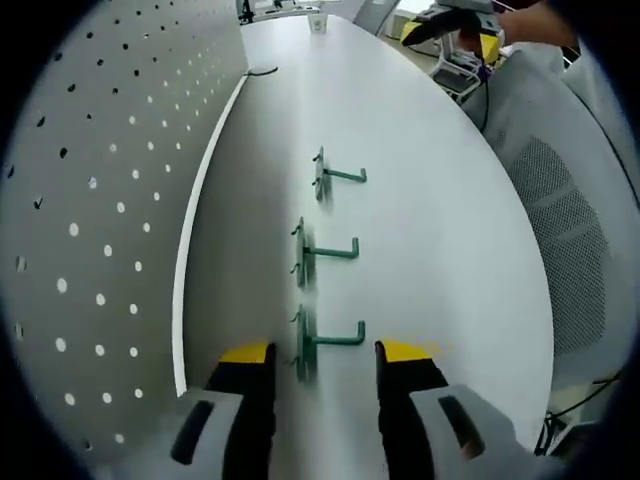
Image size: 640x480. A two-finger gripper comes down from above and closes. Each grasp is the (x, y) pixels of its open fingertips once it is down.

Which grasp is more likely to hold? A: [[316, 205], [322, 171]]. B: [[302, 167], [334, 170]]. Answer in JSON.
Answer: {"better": "B", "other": "finger_hits_object"}

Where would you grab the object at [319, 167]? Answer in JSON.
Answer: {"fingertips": [[301, 178], [336, 178]]}

